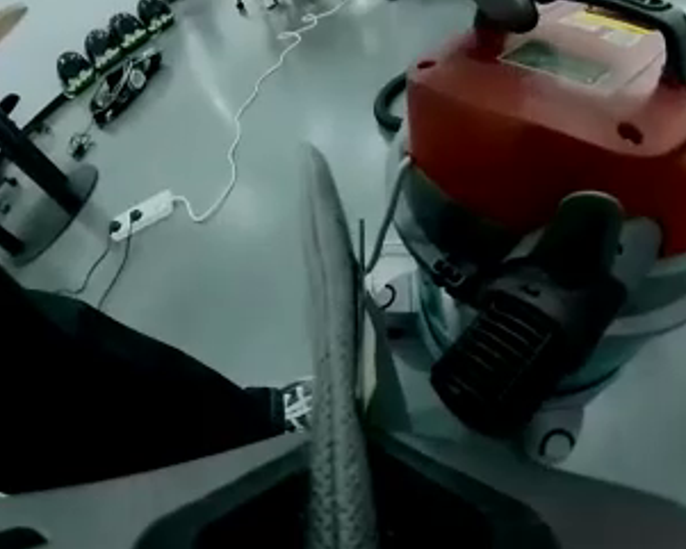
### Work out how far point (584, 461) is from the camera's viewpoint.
about 38.9 centimetres

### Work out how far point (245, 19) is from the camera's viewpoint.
about 203.2 centimetres

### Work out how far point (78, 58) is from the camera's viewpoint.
about 259.1 centimetres

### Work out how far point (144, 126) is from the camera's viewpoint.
about 144.3 centimetres

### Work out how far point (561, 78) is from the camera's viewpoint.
about 15.5 centimetres

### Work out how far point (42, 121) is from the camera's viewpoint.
about 274.1 centimetres

